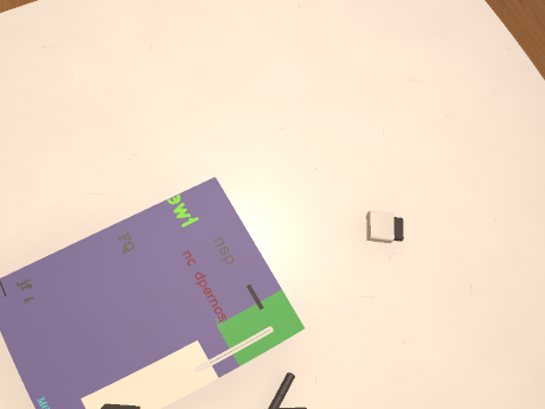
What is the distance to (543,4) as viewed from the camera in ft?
5.67

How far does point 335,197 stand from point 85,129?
0.20 meters

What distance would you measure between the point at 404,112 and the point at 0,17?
0.38m

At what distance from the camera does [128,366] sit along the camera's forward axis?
0.30 meters

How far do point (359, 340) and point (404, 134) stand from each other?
184 millimetres

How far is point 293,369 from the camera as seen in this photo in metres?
0.35

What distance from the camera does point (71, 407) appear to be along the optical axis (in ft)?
0.92

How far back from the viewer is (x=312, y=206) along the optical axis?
0.40 m

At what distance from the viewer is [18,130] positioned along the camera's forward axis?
0.37 m

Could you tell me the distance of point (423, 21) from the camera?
0.50 m

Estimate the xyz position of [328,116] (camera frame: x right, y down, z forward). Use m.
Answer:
(0.048, -0.074, 0.429)

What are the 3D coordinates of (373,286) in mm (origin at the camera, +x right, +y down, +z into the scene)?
(77, 62, 381)

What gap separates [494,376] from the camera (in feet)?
1.23
